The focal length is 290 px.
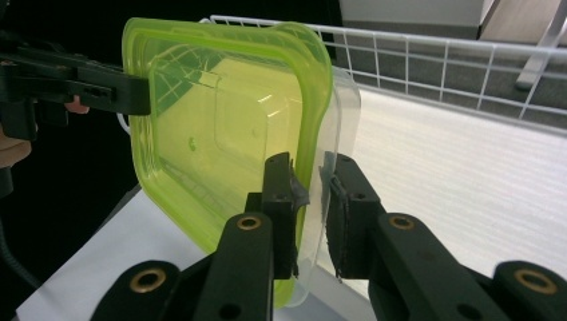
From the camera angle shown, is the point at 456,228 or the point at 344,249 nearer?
the point at 344,249

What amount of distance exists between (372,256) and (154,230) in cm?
49.4

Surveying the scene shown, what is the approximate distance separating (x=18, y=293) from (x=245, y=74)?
4.776ft

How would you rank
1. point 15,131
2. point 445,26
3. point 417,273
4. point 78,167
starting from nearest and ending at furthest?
point 417,273
point 15,131
point 78,167
point 445,26

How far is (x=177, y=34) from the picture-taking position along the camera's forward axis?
0.15 m

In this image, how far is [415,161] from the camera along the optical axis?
0.40 metres

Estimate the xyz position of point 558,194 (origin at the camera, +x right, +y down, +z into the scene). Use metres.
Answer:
(0.317, 0.040, 0.333)

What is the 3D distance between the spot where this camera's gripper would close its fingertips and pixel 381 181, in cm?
31.8

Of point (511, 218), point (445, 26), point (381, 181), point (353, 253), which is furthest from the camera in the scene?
point (445, 26)

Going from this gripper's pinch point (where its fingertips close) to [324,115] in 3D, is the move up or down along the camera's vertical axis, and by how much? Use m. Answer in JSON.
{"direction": "up", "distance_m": 0.019}

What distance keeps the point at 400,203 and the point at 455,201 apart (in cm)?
6.4

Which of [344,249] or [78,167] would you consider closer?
[344,249]

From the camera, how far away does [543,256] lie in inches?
11.99

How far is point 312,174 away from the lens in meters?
0.09

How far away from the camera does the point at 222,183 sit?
7.22 inches

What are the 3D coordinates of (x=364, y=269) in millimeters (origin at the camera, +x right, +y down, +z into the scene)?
(22, 29, 78)

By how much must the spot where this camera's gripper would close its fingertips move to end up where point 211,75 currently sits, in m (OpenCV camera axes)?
(-0.050, -0.056, 0.056)

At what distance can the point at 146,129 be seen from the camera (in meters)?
0.20

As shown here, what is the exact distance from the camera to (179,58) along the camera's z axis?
172mm

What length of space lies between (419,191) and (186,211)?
304 millimetres

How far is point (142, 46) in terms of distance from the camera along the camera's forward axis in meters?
0.17

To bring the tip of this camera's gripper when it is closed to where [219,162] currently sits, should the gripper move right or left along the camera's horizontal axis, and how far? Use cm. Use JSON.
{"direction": "left", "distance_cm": 4.8}

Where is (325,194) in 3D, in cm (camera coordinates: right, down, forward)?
(1.4, 1.1, 9.3)

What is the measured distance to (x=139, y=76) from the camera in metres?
0.19

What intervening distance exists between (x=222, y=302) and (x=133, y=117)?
0.601 feet

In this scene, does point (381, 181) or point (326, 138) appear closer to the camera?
point (326, 138)

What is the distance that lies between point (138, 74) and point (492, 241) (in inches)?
15.15
